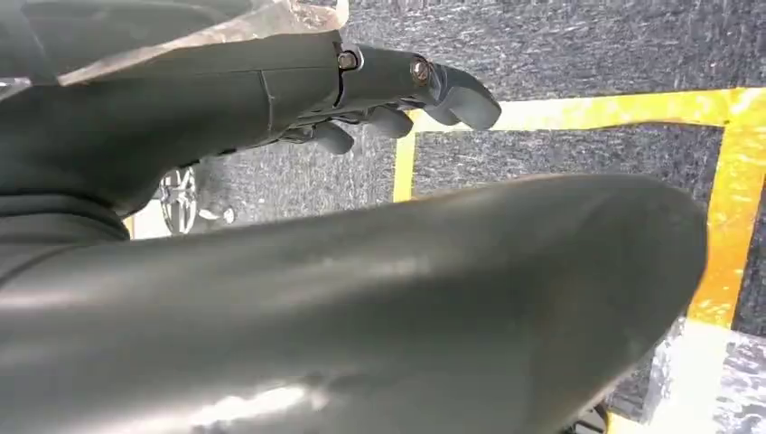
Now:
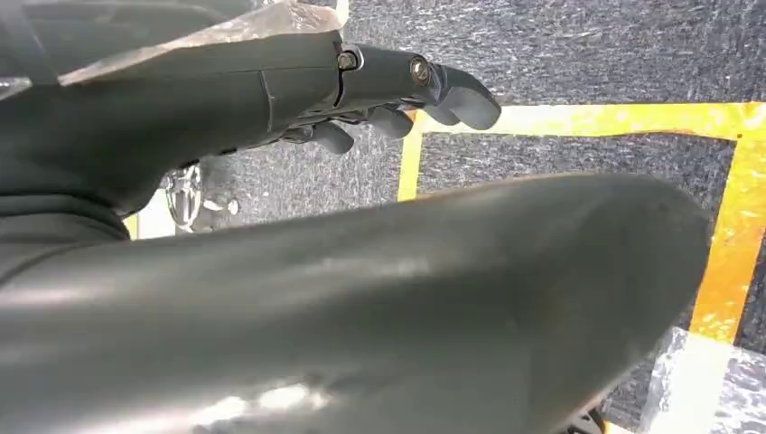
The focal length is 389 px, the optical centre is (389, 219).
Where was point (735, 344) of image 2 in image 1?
[733, 327]
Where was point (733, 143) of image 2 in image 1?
[721, 129]
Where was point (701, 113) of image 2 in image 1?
[688, 101]
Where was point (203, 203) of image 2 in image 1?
[199, 213]
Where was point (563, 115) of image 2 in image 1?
[553, 109]
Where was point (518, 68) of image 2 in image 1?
[507, 65]
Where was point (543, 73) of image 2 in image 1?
[532, 69]
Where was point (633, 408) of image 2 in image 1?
[635, 397]
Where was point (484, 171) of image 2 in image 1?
[478, 168]
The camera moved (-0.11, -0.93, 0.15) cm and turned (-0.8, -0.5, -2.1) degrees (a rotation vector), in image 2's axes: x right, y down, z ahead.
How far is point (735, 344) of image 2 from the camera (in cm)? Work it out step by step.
In image 1: (733, 327)
Lens distortion: small
Without the rotation = (733, 327) rotated by (0.8, 0.5, 2.1) degrees = (734, 335)
Parallax in y = 335 - 344 = -9 px, too small to triangulate
Depth ~ 42.4 cm
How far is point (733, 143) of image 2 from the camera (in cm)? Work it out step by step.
In image 1: (721, 129)
Lens distortion: small
Without the rotation = (721, 129) rotated by (0.8, 0.5, 2.1) degrees = (731, 135)
Parallax in y = 135 - 143 = -8 px, too small to triangulate
Depth ~ 41.8 cm
